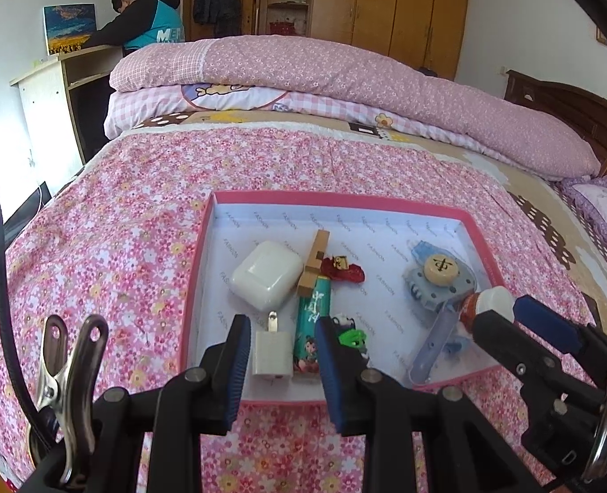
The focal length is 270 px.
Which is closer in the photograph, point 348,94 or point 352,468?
point 352,468

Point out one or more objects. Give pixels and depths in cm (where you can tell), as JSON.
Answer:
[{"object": "red toy", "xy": [342, 270], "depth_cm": 22.1}, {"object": "green tube", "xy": [311, 327]}, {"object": "pink-rimmed tray", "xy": [198, 287], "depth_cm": 18.8}, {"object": "person", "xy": [140, 16]}, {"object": "dark wooden headboard", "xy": [576, 118]}, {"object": "white charger", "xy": [273, 352], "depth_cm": 15.7}]

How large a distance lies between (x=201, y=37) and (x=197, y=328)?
11.182ft

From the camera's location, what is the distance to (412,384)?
0.18 metres

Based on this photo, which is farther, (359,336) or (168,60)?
(168,60)

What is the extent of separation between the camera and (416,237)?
0.899 feet

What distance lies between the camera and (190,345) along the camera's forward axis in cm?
15.8

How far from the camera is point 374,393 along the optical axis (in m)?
0.07

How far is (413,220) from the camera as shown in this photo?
10.96 inches

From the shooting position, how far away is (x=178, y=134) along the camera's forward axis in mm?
421

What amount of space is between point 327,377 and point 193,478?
58 mm

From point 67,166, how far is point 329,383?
1.48 metres

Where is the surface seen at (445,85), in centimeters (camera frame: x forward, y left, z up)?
(65.2, -45.1, 49.5)

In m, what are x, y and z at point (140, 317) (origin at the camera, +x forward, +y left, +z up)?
(0.176, 0.123, -0.054)

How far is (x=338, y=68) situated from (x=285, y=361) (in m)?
0.68

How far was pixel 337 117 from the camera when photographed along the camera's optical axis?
0.64 meters

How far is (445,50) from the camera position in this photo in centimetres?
203.2

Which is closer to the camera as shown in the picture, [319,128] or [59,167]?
[319,128]
